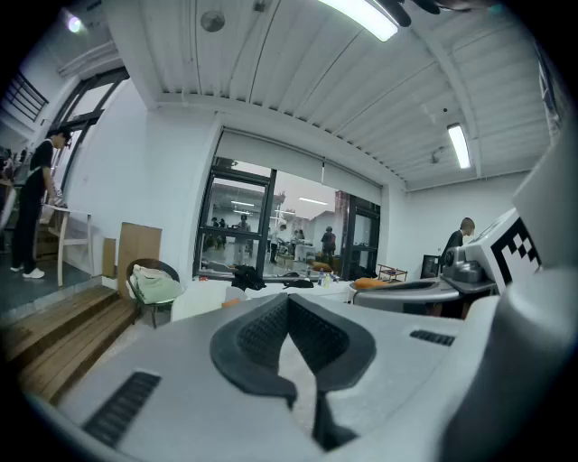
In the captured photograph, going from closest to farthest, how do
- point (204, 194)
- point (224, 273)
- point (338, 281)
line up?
point (204, 194)
point (224, 273)
point (338, 281)

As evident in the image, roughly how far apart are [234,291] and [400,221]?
12.628 ft

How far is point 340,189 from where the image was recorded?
7.878ft

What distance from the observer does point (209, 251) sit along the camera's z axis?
1.788 metres

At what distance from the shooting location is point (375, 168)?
247.4cm

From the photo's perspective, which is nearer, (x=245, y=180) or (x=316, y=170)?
(x=245, y=180)

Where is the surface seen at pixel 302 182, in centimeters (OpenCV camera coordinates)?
(25.3, -78.2, 225.0)

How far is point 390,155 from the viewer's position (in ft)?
7.201

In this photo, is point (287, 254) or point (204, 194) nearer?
point (204, 194)

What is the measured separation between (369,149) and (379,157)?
35.9 centimetres

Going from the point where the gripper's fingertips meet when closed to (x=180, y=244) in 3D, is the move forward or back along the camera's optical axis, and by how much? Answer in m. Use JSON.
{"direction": "forward", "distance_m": 1.193}

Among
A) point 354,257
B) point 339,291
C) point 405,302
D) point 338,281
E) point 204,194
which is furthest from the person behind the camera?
point 354,257

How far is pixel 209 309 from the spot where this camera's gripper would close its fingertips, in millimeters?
1500

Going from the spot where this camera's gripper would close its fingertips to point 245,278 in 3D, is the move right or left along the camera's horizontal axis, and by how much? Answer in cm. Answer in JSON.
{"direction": "left", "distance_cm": 56.4}

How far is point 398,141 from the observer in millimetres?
1768

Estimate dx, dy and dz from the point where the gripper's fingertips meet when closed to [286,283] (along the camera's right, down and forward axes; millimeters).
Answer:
(-29, 787, 1862)

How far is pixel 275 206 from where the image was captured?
207.3 cm

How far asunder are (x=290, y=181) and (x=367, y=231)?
2.140 m

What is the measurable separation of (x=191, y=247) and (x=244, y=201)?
3.082 ft

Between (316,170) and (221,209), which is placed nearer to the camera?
(221,209)

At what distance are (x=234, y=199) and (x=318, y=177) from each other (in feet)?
4.664

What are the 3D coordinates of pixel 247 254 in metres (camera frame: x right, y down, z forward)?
(-0.617, 0.399, 1.974)

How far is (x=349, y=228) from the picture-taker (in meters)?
2.619

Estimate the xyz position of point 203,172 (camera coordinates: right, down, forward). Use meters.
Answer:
(-1.037, -0.685, 1.450)

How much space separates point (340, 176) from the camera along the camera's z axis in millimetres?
2420

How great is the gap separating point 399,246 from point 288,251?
2834 millimetres

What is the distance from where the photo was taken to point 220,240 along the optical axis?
1.842 meters
